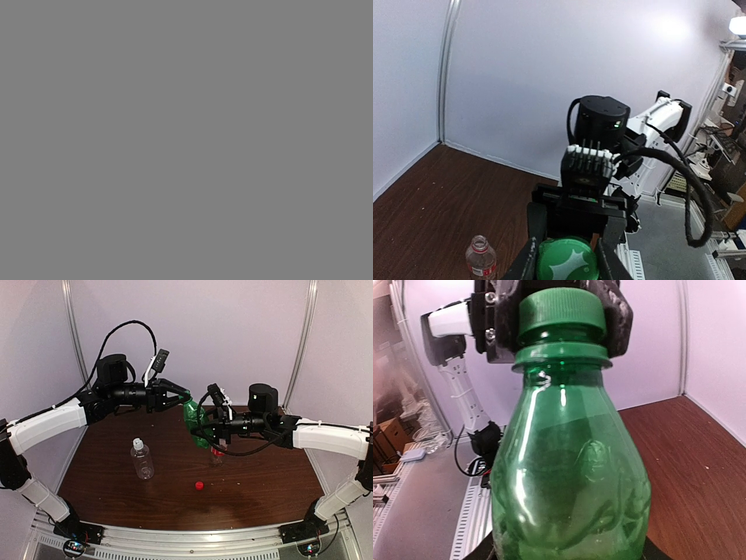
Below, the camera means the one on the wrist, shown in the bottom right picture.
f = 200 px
Estimate the sideways and vertical offset of the green cap at pixel (559, 312) from the gripper's line of sight. Give it in meters. Digits only. Positive means left and down.
=> (0.002, -0.095)
distance gripper fingertips→the green bottle at pixel (571, 472), in meters? Digits only.
=> 0.057
From the camera, how far is the green cap at pixel (559, 312), in meters? Digits only.
=> 0.054
